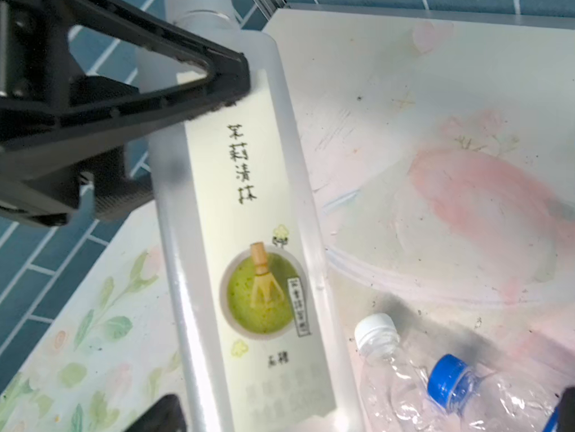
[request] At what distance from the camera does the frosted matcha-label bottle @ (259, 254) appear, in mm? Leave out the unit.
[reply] 141
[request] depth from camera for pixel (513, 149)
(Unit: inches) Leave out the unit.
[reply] 12.1
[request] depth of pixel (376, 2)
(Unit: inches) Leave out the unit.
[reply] 20.7
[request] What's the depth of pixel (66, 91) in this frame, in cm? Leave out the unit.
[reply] 13.6
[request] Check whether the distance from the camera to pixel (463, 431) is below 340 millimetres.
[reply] yep
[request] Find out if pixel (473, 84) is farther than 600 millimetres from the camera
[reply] nope
